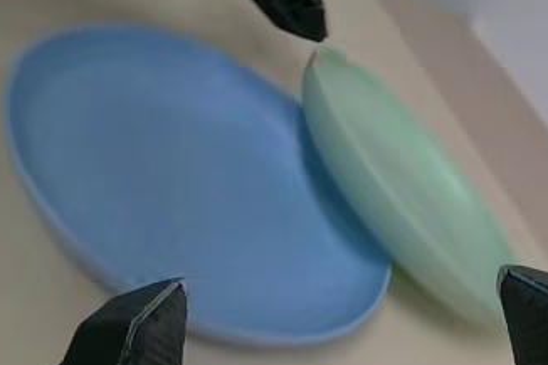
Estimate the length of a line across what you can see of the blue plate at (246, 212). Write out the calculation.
Real span ≈ 19.3 cm
Edges: (8, 90), (387, 284)
Span in the image = √((387 − 8)² + (284 − 90)²) = 426 px
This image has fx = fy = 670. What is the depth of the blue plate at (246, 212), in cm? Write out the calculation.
Depth = focal length × real span / span in the image = 670 × 19.3 / 426 = 30.4 cm
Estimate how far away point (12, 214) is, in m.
0.248
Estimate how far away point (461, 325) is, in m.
0.374
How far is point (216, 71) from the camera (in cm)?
36.6
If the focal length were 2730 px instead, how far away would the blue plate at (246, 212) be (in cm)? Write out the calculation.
Depth = focal length × real span / span in the image = 2730 × 19.3 / 426 = 123.7 cm
